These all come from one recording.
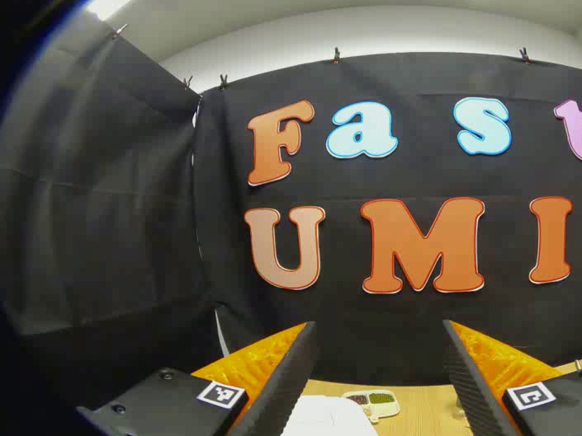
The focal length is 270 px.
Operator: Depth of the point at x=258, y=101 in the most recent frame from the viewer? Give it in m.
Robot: Approx. 1.05m
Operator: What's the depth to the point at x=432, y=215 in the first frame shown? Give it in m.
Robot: Approx. 0.64m
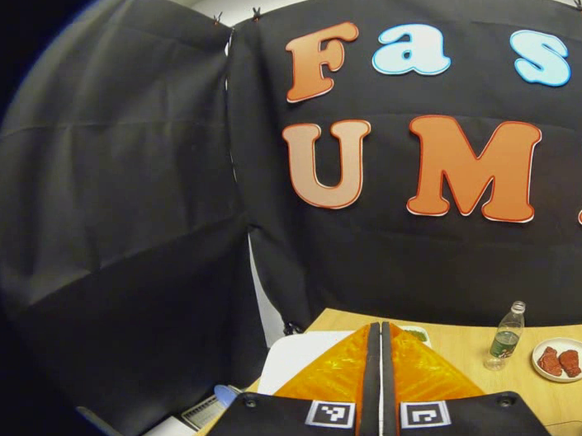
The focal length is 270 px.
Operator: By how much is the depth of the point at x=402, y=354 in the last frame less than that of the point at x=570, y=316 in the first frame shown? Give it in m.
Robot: 0.26m
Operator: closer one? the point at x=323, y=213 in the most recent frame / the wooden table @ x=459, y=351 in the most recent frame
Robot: The wooden table @ x=459, y=351 in the most recent frame
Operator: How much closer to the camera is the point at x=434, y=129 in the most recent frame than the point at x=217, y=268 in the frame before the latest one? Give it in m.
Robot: 0.50m
